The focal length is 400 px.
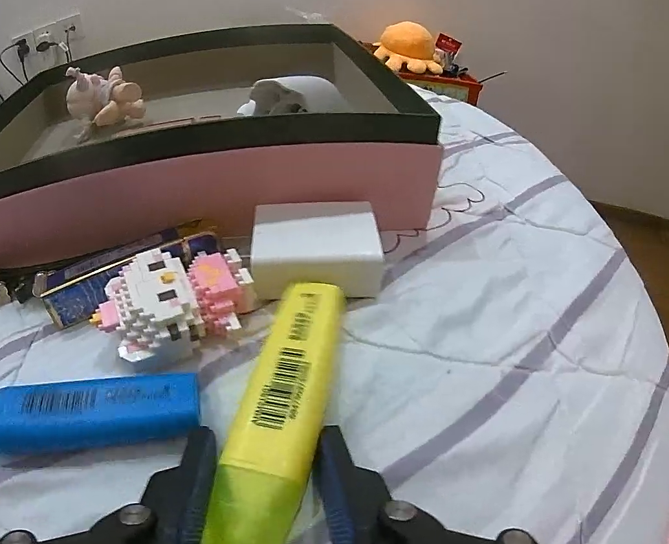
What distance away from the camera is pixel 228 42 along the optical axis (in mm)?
311

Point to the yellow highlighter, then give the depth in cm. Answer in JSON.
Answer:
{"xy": [279, 408], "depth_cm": 10.9}

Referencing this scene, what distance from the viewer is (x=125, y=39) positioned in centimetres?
91.5

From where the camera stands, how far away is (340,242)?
0.500 feet

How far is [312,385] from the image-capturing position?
4.57 inches

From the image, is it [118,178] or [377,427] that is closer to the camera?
[377,427]

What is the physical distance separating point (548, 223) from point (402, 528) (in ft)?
0.66

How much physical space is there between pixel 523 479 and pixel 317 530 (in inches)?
2.71

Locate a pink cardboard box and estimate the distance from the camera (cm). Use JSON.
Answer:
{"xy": [173, 193], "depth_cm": 15.8}

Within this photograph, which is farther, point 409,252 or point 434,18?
point 434,18

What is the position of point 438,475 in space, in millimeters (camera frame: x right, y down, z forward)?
(34, 59, 108)

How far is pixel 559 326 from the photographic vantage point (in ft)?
0.51

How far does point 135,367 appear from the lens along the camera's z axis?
12.3 centimetres

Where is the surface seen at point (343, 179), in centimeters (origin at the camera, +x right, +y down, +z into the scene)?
(0.5, -4.0, 17.0)

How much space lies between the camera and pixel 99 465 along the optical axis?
0.326 feet

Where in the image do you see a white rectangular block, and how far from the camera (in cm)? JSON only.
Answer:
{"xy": [318, 249], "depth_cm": 15.0}

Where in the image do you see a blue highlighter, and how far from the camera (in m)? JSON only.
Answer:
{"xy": [74, 411], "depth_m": 0.101}

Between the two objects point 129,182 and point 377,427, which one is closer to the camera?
point 377,427

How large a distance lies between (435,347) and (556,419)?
0.06 m

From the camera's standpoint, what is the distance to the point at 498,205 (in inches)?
8.59
